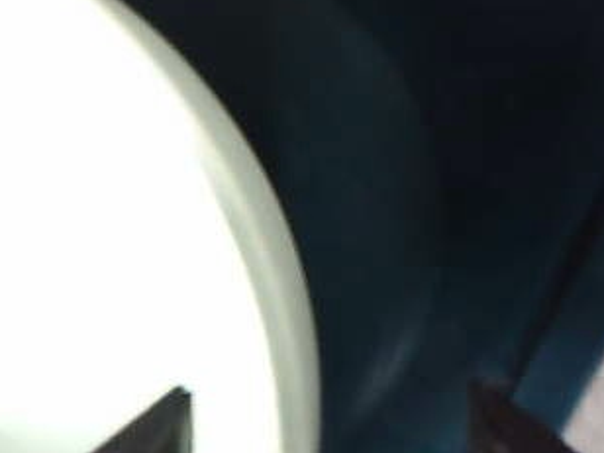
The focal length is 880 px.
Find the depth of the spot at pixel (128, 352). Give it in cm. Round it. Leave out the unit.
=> 16
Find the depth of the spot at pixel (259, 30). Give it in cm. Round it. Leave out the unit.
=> 14
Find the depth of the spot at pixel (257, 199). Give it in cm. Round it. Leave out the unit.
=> 10
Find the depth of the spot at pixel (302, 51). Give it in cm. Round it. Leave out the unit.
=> 14
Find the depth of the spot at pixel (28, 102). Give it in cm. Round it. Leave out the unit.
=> 15
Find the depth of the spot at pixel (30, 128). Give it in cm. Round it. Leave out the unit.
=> 15
